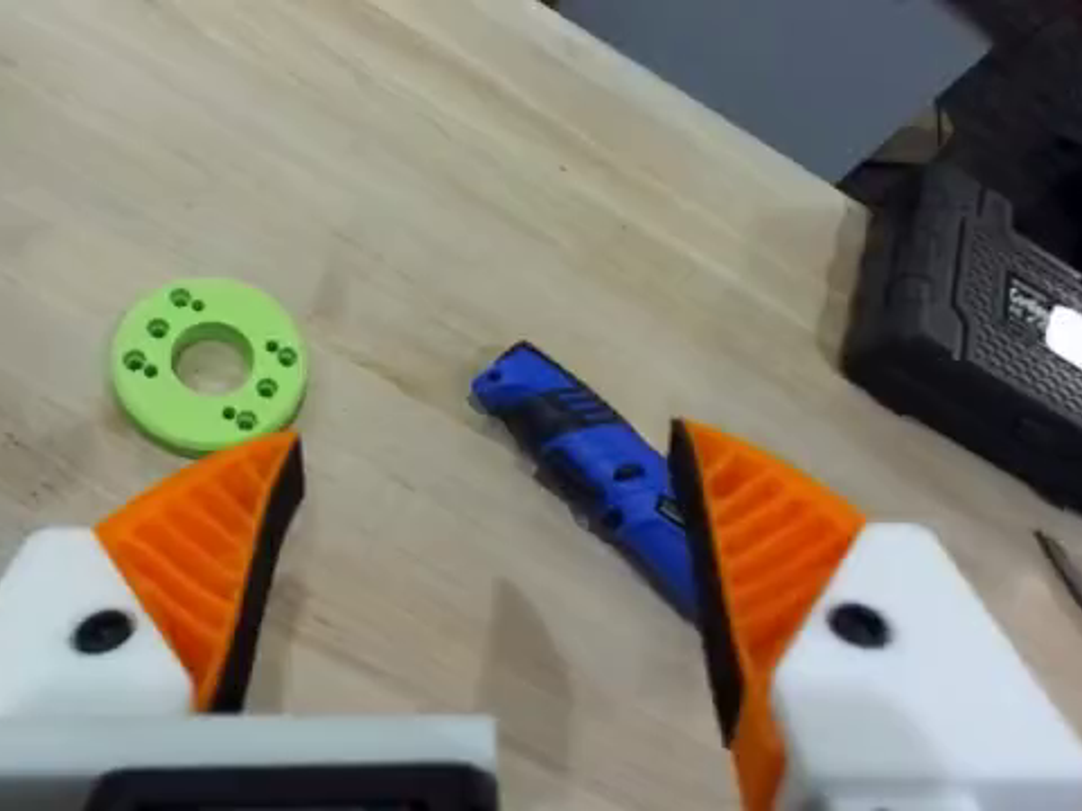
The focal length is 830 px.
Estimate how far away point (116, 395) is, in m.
0.387
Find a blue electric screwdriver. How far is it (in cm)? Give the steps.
Pixel: (598, 462)
Opposite edges: (573, 511), (642, 439)
Size in the image = √((642 - 573)² + (511 - 439)²) = 100 px
Real size ≈ 5.4 cm
Depth = focal length · real size / size in the image = 830 · 5.4 / 100 = 44.8 cm
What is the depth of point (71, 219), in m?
0.411
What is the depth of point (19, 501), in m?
0.358
